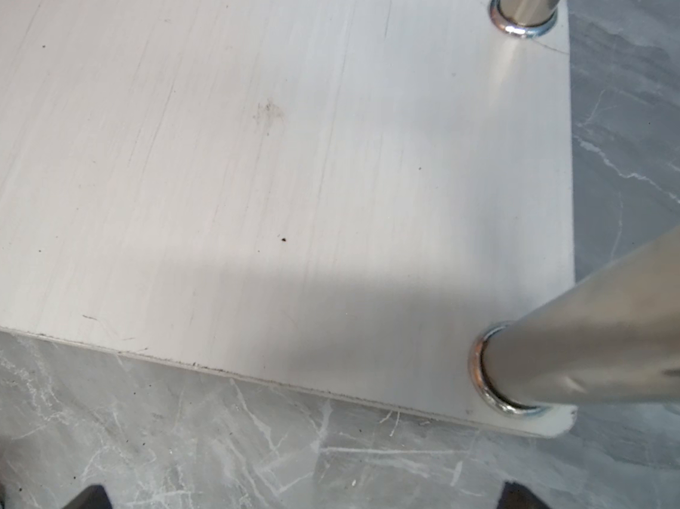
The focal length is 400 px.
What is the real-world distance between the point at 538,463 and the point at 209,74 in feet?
0.77

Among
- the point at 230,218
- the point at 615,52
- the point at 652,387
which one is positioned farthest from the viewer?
the point at 615,52

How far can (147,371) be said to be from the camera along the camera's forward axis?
20.6cm

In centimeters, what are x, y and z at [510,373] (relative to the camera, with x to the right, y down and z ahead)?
(5.2, 3.5, 13.0)

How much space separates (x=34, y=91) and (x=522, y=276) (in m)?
0.23

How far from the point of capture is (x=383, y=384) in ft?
0.47

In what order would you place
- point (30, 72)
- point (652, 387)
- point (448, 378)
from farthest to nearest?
point (30, 72) → point (448, 378) → point (652, 387)

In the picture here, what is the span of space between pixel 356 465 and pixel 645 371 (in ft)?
0.47

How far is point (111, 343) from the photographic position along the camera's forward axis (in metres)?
0.15

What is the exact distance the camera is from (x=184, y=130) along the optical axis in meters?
0.18

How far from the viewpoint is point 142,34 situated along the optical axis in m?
0.20

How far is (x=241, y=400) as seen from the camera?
7.95 inches

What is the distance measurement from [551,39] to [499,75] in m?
0.03

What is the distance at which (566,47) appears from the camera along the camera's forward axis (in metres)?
0.20

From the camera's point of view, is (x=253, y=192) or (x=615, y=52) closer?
(x=253, y=192)

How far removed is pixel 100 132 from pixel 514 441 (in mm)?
240

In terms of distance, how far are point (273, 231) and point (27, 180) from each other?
11.5 centimetres

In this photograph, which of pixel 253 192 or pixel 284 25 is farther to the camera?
pixel 284 25

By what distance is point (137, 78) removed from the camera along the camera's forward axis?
0.19 m

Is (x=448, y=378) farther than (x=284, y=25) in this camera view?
No

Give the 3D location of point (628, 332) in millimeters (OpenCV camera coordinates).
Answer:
(54, 14, 81)

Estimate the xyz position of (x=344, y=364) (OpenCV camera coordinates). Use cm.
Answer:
(0.1, 3.8, 14.6)

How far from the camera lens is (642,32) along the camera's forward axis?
0.951 feet
